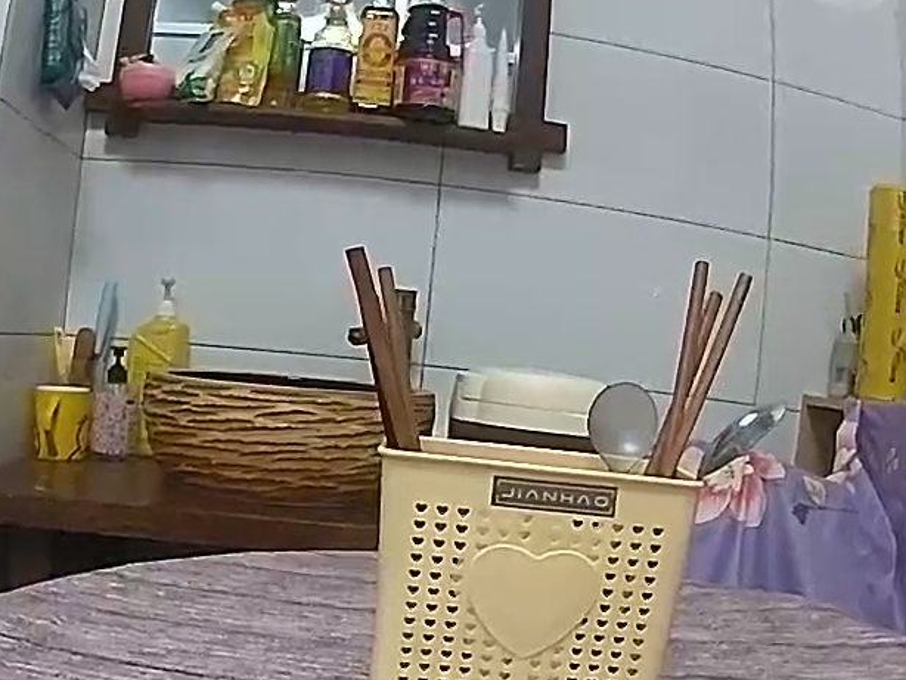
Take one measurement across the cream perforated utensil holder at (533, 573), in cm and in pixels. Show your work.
Physical size ~ 13.0 cm
Opposite edges: (376, 609), (667, 634)
Size in the image = sqrt((667 - 376)**2 + (634 - 609)**2) = 292 px
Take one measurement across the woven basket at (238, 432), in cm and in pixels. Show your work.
Physical size ~ 13.7 cm
Opposite edges: (258, 493), (267, 377)
Size in the image = sqrt((267 - 258)**2 + (493 - 377)**2) = 116 px
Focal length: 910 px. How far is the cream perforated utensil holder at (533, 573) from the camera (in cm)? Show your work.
Distance from the camera = focal length * physical size / size in the image = 910 * 13.0 / 292 = 40.5 cm
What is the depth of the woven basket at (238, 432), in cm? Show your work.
Distance from the camera = focal length * physical size / size in the image = 910 * 13.7 / 116 = 107.5 cm
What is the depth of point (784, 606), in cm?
72.7
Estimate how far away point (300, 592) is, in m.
0.704
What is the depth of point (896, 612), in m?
1.044
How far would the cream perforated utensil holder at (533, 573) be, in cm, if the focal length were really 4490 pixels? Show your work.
Distance from the camera = focal length * physical size / size in the image = 4490 * 13.0 / 292 = 199.9 cm
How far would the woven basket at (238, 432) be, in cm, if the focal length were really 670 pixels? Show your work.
Distance from the camera = focal length * physical size / size in the image = 670 * 13.7 / 116 = 79.1 cm
